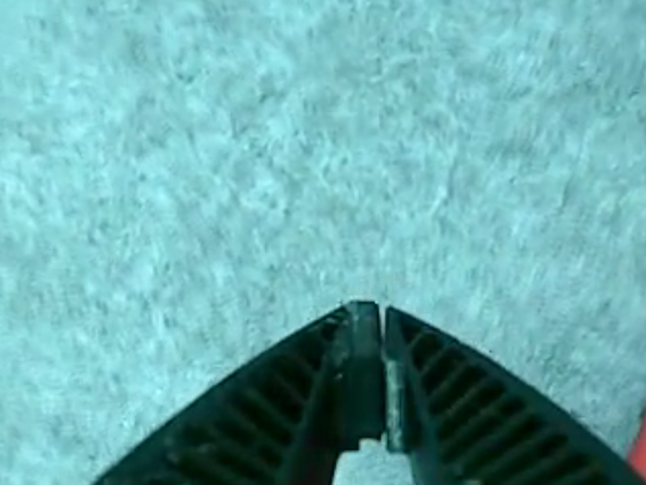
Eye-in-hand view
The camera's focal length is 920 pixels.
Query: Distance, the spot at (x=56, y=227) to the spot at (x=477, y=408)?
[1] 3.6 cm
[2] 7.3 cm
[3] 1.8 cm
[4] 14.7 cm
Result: [4]
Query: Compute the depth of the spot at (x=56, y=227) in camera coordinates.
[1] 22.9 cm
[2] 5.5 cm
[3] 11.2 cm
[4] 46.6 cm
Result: [1]
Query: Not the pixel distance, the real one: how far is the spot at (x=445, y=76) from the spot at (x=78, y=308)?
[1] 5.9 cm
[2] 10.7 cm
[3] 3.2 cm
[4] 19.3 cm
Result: [2]
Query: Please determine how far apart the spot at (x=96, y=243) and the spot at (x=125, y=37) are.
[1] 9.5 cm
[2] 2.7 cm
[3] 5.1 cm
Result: [3]
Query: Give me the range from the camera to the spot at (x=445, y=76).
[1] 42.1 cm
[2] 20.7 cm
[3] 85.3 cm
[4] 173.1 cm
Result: [2]
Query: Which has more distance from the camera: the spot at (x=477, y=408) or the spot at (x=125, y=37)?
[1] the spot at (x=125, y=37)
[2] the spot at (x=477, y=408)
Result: [1]
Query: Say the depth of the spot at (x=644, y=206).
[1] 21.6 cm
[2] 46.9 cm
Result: [1]
